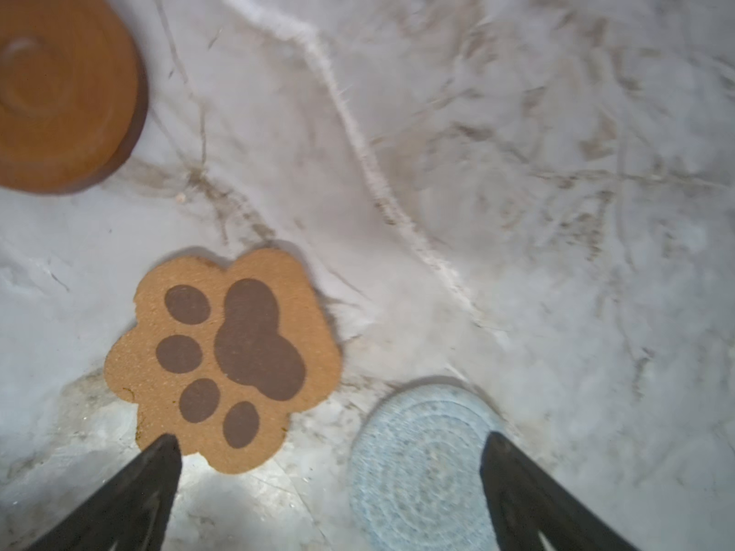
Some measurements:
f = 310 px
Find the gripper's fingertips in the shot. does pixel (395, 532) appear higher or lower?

lower

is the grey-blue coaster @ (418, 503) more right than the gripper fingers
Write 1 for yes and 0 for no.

1

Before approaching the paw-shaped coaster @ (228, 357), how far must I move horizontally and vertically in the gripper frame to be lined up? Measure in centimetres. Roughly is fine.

left by 6; down by 3

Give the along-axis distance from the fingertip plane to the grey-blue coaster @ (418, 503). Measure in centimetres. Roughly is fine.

5

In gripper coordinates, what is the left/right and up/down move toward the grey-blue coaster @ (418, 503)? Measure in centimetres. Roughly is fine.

right by 5; down by 11

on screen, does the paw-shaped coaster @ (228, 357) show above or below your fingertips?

above

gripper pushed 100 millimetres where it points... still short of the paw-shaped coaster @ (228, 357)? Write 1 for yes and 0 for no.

0

